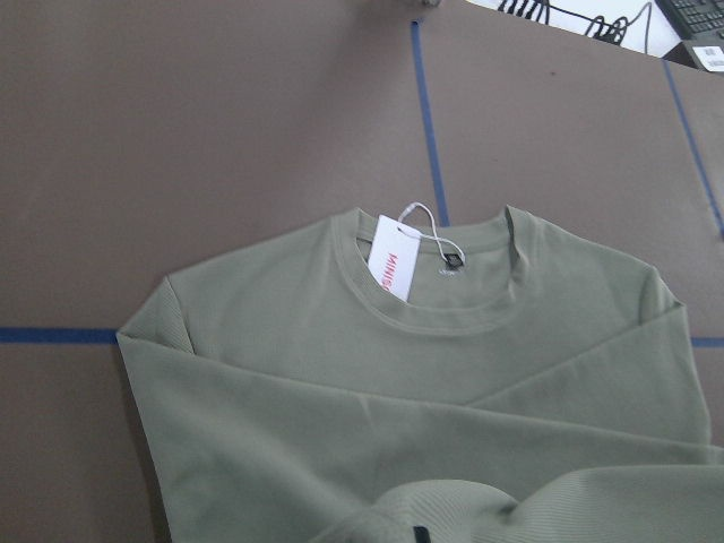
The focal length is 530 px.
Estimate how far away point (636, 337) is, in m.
0.516
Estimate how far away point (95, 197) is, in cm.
37.9
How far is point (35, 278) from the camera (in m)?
0.346
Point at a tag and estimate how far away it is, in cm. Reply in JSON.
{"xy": [393, 255], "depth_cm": 45.0}
